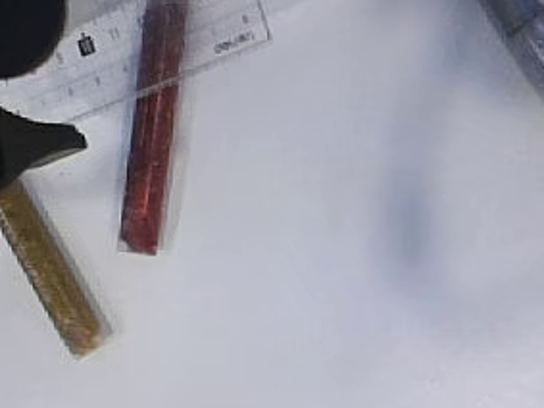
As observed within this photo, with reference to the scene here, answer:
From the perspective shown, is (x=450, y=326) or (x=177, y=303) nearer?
(x=450, y=326)

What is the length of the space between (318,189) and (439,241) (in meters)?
0.044

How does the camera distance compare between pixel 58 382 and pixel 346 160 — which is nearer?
pixel 346 160

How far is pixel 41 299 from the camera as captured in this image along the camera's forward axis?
347 mm

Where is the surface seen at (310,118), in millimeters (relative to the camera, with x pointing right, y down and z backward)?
(13, -29, -320)

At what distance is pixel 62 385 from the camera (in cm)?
35.9

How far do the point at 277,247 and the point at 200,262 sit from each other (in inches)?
1.18

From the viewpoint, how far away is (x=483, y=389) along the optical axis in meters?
0.307

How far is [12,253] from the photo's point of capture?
1.187ft

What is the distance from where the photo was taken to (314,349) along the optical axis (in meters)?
0.325

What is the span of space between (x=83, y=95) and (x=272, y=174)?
78mm

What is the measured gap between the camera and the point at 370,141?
1.031 feet

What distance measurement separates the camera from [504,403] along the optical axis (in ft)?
1.002

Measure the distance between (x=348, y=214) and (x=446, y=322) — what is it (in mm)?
48

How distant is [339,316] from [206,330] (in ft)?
0.164

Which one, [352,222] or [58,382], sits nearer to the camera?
[352,222]

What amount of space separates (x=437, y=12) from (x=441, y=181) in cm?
5.4

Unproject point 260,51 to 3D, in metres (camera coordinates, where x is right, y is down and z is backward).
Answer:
(-0.004, -0.052, -0.324)

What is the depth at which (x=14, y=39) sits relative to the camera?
0.520ft

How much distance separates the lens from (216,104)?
1.086 ft

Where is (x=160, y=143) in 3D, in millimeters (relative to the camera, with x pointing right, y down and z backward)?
(-39, -21, -327)
